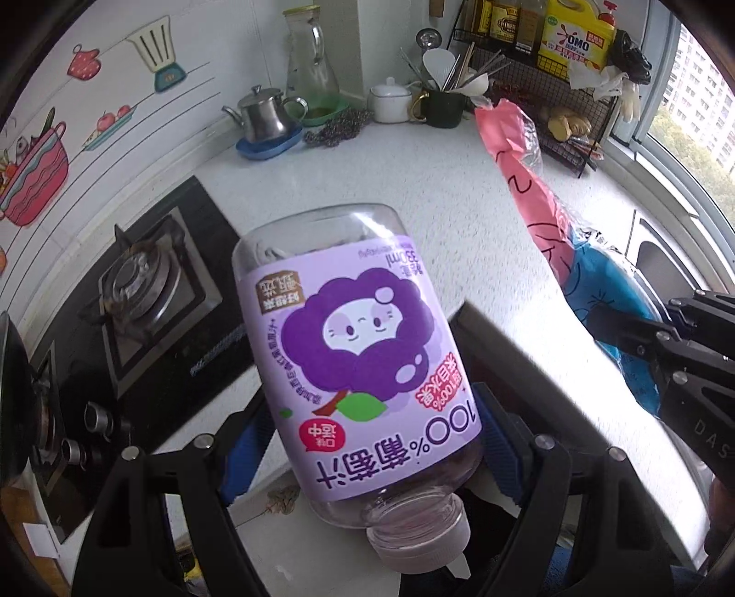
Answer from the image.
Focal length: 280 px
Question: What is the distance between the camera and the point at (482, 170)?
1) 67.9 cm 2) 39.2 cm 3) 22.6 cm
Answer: 2

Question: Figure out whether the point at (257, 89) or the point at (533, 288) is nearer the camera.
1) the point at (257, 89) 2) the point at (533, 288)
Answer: 2

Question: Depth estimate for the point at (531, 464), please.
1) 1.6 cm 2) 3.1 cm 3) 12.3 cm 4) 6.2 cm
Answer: 4

